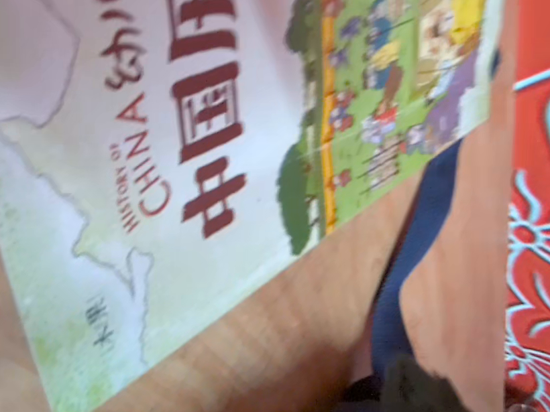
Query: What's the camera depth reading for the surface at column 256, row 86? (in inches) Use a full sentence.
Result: From where the picture was taken, the surface at column 256, row 86 is about 5.0 in away.
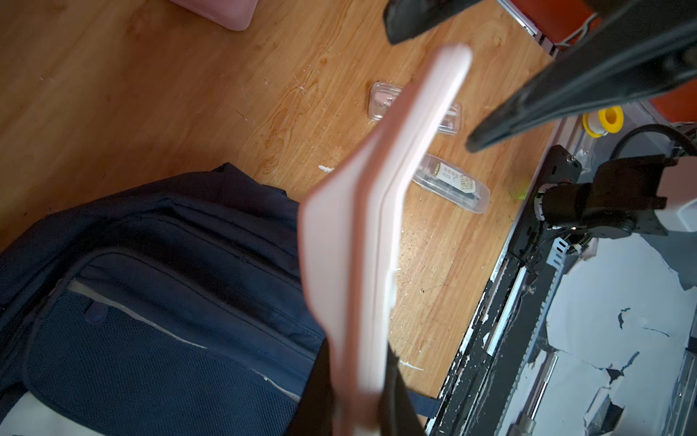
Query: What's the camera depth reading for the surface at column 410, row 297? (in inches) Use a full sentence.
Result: From where the picture was taken, the surface at column 410, row 297 is about 13.8 in away.
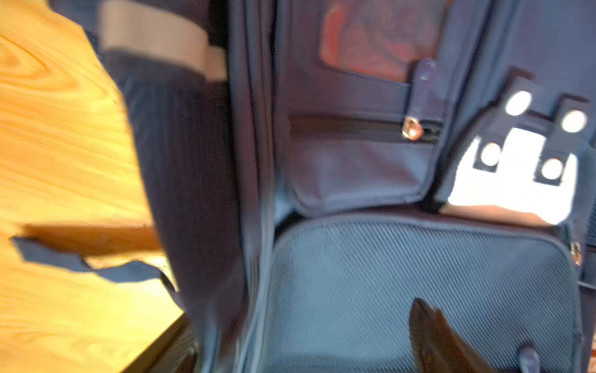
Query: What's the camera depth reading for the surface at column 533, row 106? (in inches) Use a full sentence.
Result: From where the picture was taken, the surface at column 533, row 106 is about 5.5 in away.
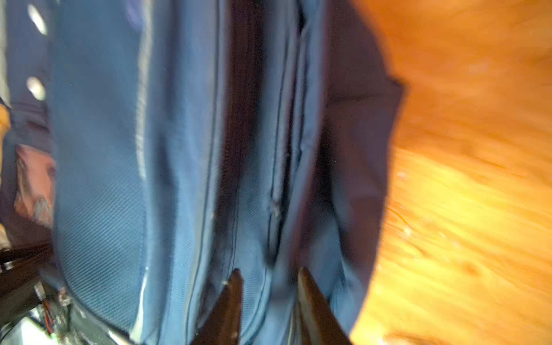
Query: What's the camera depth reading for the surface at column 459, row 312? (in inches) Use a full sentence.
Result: From where the picture was taken, the surface at column 459, row 312 is about 5.9 in away.
